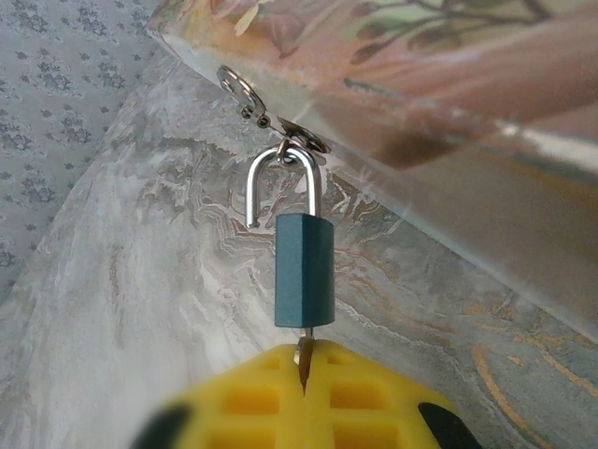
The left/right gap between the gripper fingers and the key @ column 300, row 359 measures 0.1 centimeters to the left.
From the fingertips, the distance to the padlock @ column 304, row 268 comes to 3.0 centimeters.
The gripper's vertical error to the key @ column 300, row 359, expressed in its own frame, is 1.0 centimeters up.
